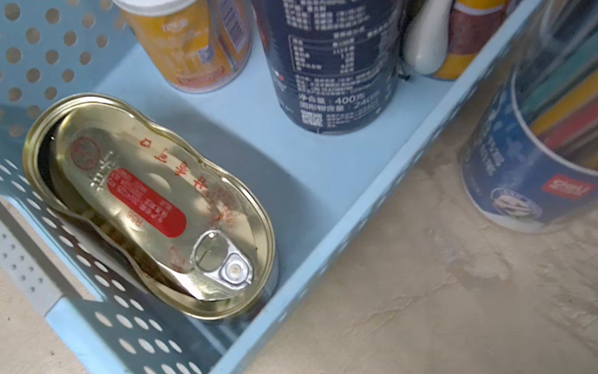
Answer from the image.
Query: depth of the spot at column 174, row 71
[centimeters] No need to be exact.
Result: 26 cm
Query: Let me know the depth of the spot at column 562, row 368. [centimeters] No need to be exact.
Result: 21 cm
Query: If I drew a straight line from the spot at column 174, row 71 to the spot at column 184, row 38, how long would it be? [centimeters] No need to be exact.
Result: 3 cm
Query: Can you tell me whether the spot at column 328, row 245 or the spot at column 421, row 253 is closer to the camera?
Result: the spot at column 328, row 245
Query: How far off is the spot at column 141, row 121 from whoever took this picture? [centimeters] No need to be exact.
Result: 22 cm
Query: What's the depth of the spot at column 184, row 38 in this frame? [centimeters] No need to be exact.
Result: 24 cm
